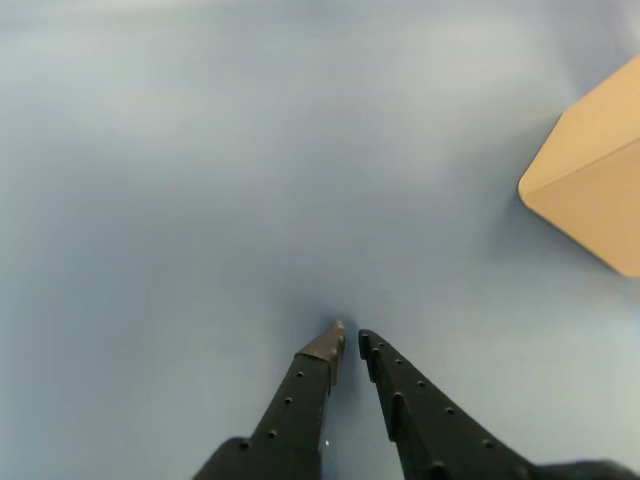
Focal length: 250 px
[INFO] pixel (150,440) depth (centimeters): 12.2
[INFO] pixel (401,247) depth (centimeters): 13.1
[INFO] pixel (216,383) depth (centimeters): 12.4
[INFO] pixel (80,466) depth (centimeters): 12.0
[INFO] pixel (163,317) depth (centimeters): 12.6
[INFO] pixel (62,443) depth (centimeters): 12.1
